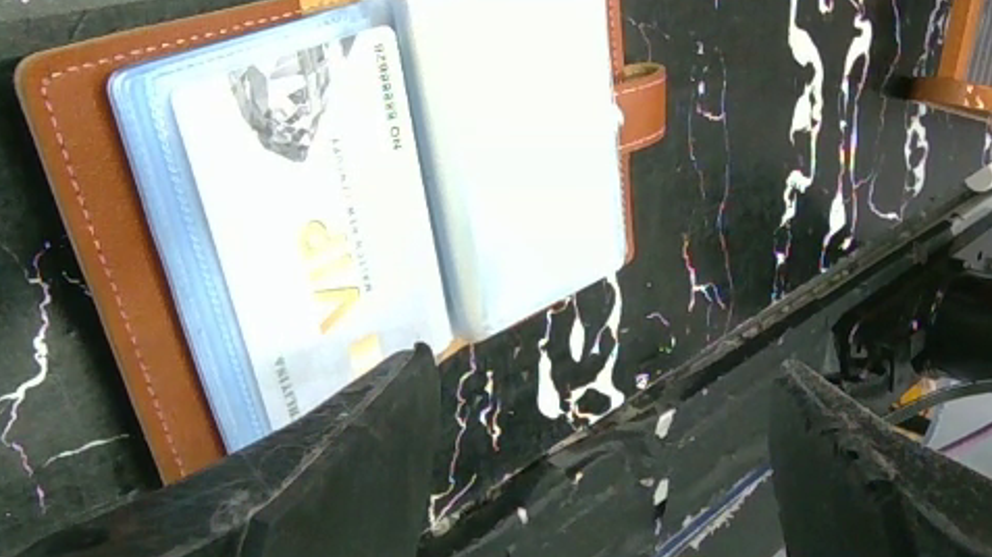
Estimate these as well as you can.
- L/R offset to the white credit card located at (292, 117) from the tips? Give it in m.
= left: 0.064
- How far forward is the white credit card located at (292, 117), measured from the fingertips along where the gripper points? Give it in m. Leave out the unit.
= 0.060
